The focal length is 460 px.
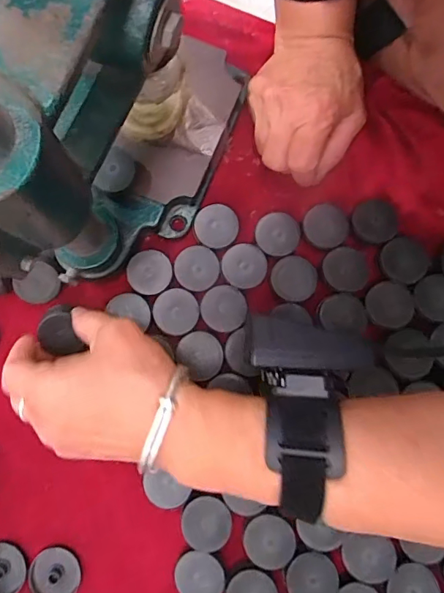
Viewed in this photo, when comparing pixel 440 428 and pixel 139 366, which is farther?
pixel 139 366

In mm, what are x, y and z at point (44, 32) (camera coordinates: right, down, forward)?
(-57, -86, 131)

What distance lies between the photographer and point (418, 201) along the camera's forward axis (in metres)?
0.358

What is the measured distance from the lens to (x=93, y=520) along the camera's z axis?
1.092 ft

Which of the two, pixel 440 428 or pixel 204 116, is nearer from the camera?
pixel 440 428

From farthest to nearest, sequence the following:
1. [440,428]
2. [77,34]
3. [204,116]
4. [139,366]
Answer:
[204,116] > [139,366] > [440,428] > [77,34]

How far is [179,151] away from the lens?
1.023ft

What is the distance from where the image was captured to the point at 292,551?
32.7 centimetres

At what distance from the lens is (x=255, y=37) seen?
351 millimetres

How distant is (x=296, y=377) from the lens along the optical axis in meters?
0.259

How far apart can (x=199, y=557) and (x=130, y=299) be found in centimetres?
17.3

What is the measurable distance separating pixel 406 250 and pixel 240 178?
0.132 meters

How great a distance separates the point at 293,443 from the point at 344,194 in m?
0.201

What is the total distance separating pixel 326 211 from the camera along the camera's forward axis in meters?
0.340

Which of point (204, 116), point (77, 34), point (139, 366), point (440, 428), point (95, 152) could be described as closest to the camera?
point (77, 34)

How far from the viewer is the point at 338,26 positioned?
30.7 cm

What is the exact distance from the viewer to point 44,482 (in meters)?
0.330

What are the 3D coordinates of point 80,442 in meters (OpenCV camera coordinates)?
(-0.079, 0.074, 0.254)

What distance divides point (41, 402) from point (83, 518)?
13.0 cm

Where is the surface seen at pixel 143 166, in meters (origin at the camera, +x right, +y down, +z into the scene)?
(-0.058, -0.096, 0.309)

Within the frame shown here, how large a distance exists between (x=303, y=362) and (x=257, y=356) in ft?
0.080

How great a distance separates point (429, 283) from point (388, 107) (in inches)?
5.50
